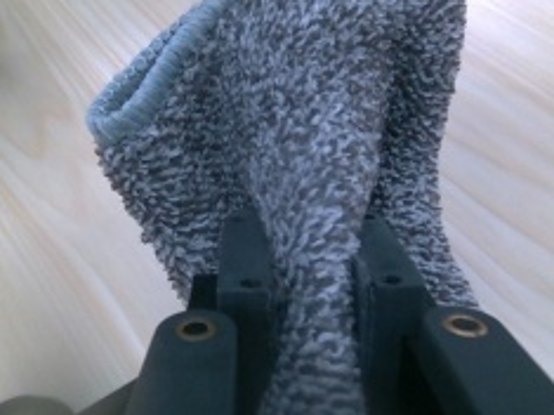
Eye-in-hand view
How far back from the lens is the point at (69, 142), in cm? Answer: It's roughly 22.1cm from the lens.
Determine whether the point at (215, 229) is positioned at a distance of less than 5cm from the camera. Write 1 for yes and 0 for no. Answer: 0
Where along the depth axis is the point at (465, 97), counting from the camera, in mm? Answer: Approximately 209mm.
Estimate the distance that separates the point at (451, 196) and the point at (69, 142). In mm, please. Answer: Straight line: 160mm.
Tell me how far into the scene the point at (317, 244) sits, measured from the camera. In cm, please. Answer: Maybe 8.4cm.
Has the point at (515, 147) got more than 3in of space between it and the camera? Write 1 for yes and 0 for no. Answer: 1
